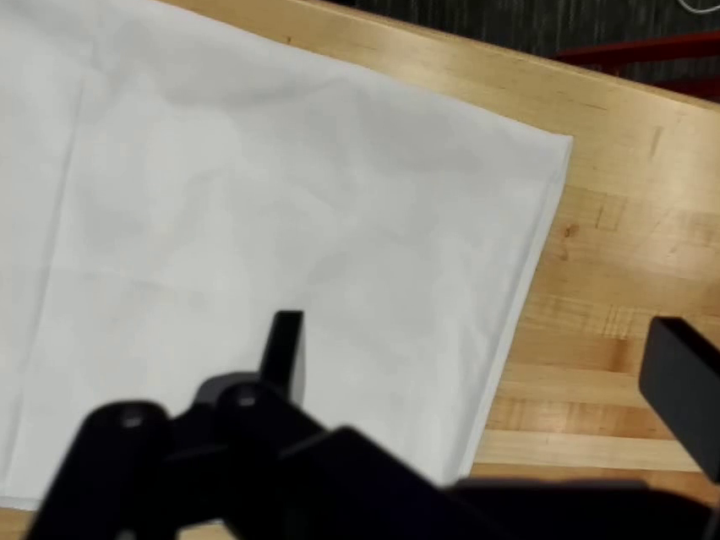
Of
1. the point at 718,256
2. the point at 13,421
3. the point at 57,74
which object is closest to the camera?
the point at 57,74

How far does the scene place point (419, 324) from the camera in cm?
41.2

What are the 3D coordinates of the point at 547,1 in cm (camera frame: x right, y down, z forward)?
(44.2, -63.5, 146.3)

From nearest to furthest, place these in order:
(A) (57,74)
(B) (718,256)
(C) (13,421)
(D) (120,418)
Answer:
(D) (120,418) < (A) (57,74) < (C) (13,421) < (B) (718,256)

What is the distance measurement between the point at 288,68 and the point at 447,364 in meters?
0.22

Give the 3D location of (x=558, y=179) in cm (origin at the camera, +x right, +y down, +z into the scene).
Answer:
(13.2, -6.0, 41.1)

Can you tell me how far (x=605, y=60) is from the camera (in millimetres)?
1328

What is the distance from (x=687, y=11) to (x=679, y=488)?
4.799 ft

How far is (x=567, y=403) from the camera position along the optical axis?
477 millimetres

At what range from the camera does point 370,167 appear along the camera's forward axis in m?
0.39

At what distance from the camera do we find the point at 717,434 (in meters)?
0.13

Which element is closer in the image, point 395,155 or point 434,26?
point 395,155

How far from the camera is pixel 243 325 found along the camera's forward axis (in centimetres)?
38.9

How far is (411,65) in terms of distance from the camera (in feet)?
1.28

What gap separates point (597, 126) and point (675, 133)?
69 mm

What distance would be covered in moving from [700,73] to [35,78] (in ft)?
5.57

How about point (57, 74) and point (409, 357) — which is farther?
point (409, 357)

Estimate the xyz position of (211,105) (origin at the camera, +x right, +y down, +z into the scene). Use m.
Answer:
(-0.086, -0.096, 0.360)

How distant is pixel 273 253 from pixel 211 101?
0.10 metres

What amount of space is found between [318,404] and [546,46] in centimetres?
133.4

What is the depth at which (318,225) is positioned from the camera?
1.274ft

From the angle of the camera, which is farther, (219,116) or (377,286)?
(377,286)

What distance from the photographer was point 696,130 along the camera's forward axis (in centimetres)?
46.0
